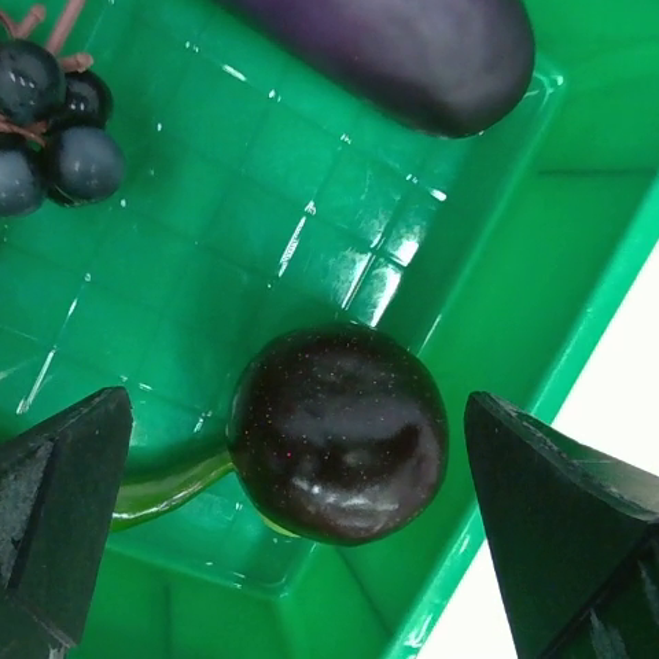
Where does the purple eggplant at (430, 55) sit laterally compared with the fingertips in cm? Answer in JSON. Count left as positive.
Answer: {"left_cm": -3.6}
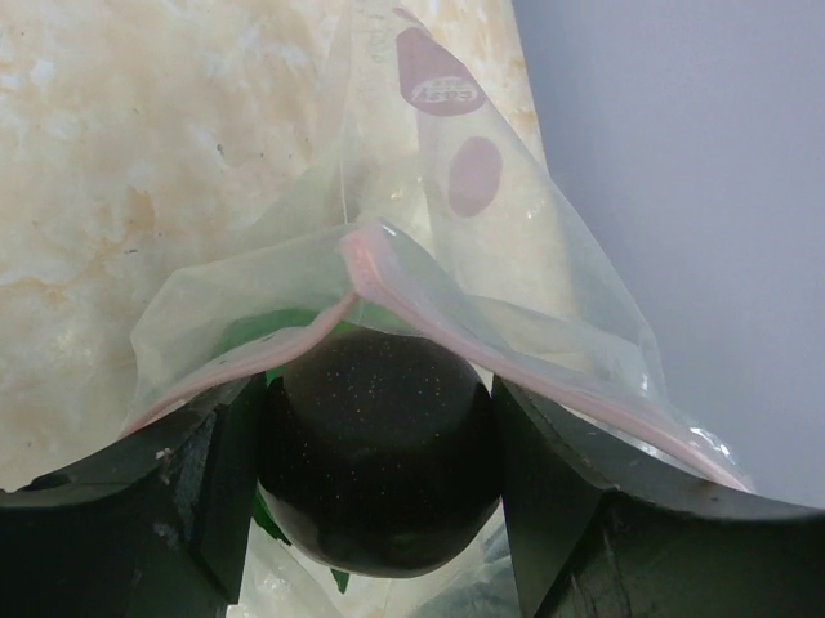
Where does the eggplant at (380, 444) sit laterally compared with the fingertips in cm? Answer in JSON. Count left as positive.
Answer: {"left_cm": -0.1}
